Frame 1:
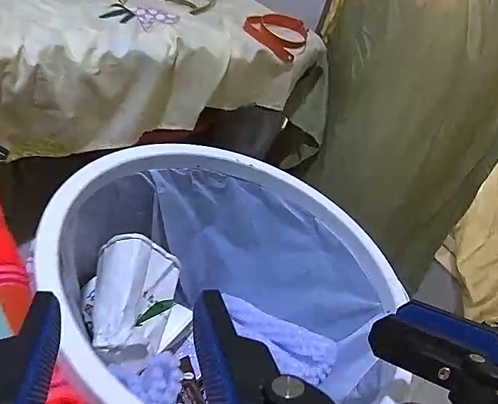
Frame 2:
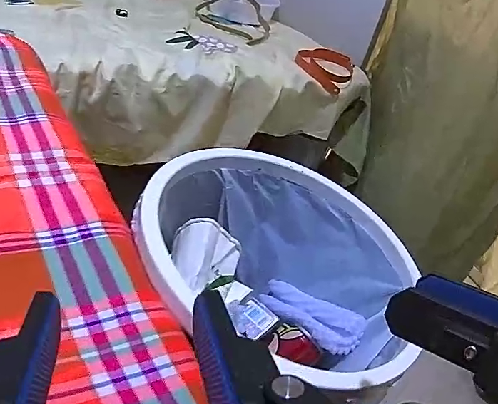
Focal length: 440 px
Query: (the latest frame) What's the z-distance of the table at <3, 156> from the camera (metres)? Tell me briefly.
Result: Roughly 0.280 metres.
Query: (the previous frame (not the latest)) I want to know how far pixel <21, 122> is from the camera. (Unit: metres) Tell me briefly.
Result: Somewhere near 0.585 metres.
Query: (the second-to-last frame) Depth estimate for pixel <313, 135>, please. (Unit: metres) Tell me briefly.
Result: Looks like 1.119 metres.
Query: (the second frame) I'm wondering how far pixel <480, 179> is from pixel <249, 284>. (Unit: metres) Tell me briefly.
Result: It's about 0.778 metres.
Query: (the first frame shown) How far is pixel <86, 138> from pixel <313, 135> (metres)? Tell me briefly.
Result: Estimated: 0.618 metres.
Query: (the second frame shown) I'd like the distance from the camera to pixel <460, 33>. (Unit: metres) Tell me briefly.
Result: Somewhere near 0.926 metres.
